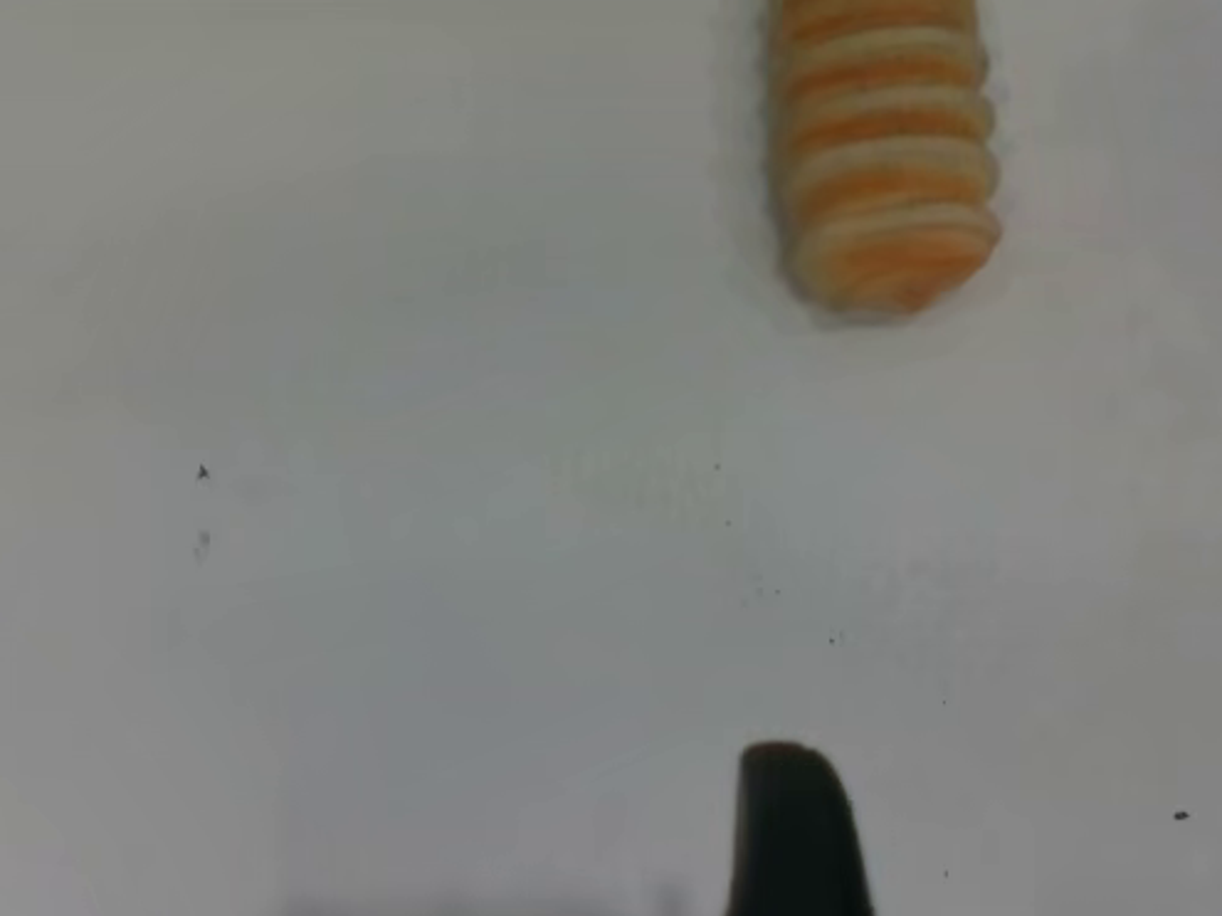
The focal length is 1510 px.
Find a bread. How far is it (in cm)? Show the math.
Pixel: (882, 124)
Opposite edges: (773, 104), (988, 104)
Apparent span = 988 - 773 = 215 px
True span ≈ 6.3 cm
Depth = focal length × true span / apparent span = 1510 × 6.3 / 215 = 44.2 cm
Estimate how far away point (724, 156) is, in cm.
48.1
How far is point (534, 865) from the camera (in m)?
0.423
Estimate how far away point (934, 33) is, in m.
0.446
